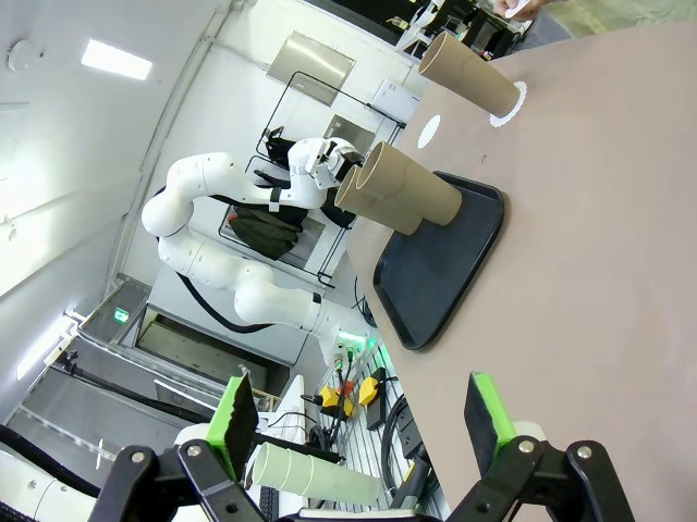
- From this vantage point, how far off is point (657, 102)?
A) 0.29 m
B) 0.54 m
- A) 0.29 m
- What's the camera depth reading for point (131, 265)?
A) 4.31 m
B) 2.26 m
C) 1.19 m
- A) 4.31 m
- Camera distance of point (127, 129)?
A) 1.44 m
B) 3.04 m
- B) 3.04 m
